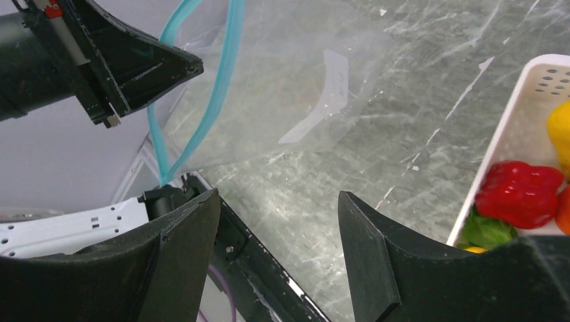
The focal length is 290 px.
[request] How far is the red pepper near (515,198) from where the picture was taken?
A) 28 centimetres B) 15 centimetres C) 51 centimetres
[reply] A)
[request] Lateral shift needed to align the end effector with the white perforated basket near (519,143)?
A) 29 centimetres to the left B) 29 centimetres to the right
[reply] B)
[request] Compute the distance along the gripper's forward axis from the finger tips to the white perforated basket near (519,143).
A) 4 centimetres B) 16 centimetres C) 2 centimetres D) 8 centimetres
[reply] B)
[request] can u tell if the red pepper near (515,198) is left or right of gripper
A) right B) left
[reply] A)
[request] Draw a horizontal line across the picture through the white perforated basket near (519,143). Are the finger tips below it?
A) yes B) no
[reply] A)
